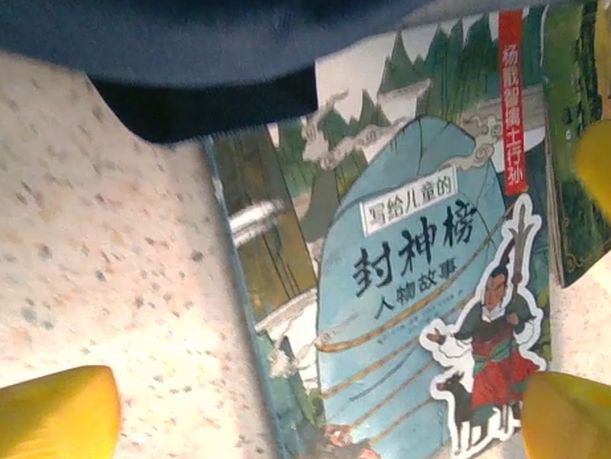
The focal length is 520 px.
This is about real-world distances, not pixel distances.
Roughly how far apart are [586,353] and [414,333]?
21.9cm

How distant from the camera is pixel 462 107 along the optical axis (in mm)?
222

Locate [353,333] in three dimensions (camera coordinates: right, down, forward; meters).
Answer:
(0.020, 0.043, 0.216)

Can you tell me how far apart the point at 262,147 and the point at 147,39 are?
0.083 meters

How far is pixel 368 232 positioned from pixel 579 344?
25.2 centimetres

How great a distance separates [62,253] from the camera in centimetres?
14.3

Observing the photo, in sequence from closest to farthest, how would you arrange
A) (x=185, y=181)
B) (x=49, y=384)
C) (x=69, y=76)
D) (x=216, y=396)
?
(x=49, y=384) → (x=69, y=76) → (x=185, y=181) → (x=216, y=396)

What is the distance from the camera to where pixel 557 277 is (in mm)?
288

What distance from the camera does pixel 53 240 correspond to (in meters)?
0.141

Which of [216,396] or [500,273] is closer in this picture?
[216,396]

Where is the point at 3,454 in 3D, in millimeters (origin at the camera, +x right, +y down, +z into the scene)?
(-37, 28, 64)

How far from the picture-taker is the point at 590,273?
35.7 cm

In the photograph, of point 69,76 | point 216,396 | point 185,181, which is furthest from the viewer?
point 216,396

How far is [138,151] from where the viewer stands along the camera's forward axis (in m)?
0.150

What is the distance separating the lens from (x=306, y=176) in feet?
0.600

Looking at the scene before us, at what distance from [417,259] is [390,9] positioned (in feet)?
0.435

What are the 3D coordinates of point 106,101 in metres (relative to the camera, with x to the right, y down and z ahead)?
(-0.052, -0.033, 0.132)

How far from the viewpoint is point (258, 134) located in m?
0.168

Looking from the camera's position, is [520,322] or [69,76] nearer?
[69,76]

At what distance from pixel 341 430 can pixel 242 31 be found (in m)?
0.184

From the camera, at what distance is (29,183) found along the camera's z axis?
134 mm

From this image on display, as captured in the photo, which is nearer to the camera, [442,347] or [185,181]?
[185,181]

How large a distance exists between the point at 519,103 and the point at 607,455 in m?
0.203
